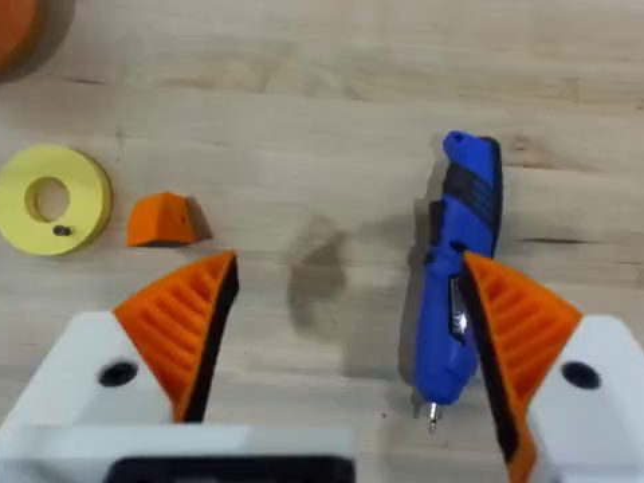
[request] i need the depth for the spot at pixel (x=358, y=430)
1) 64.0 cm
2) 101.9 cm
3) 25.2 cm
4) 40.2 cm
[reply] 4
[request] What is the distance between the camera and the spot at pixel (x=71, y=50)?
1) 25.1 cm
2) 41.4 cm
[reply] 2
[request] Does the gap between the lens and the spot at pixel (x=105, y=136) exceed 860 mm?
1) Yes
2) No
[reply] 2
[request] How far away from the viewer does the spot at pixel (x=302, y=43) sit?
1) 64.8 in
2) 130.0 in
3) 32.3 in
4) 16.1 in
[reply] 4
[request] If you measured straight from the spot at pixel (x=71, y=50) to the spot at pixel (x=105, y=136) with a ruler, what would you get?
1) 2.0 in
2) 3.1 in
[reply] 2
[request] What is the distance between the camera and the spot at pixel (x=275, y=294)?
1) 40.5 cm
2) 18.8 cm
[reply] 1
